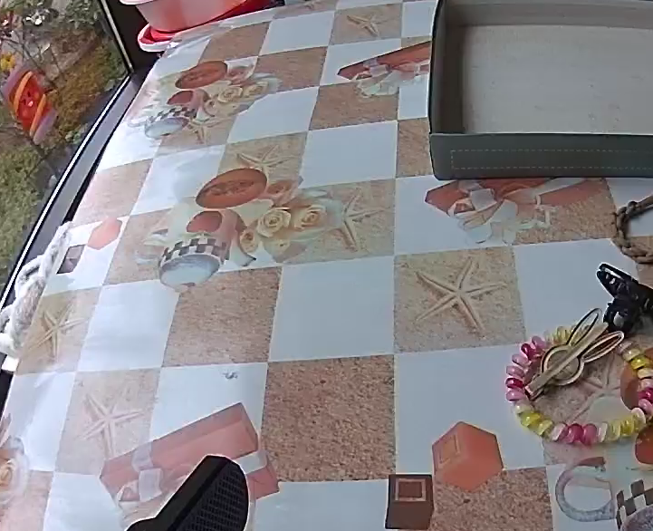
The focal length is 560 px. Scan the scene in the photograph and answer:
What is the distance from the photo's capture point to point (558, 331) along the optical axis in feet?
0.821

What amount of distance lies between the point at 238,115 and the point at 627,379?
1.156 ft

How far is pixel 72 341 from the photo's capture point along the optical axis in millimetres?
338

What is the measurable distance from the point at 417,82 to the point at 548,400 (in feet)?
0.918

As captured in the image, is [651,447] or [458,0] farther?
[458,0]

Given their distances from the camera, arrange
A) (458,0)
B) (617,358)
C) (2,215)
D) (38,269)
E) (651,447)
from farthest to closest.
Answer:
(2,215)
(38,269)
(458,0)
(617,358)
(651,447)

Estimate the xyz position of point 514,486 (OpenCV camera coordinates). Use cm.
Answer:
(7.7, 9.5, 21.6)

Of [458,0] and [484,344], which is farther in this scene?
[458,0]

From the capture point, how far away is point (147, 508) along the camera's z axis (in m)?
0.253

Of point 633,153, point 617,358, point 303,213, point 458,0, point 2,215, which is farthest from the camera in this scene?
point 2,215

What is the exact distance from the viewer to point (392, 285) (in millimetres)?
300

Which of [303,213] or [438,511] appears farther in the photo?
[303,213]

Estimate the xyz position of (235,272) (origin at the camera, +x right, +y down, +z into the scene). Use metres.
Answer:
(-0.056, 0.004, 0.335)

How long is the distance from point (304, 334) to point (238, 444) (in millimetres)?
67

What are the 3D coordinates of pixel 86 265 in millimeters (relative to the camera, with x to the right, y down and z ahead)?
(-175, -2, 378)

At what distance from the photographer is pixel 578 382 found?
0.777 ft

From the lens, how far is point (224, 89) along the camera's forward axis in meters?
0.479

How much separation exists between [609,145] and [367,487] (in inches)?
9.16

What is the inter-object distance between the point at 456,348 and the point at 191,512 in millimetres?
196

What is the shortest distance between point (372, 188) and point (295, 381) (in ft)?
0.452

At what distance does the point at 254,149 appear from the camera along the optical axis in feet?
1.344

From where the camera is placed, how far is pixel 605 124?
33.9 cm

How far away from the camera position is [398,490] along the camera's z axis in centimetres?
22.9
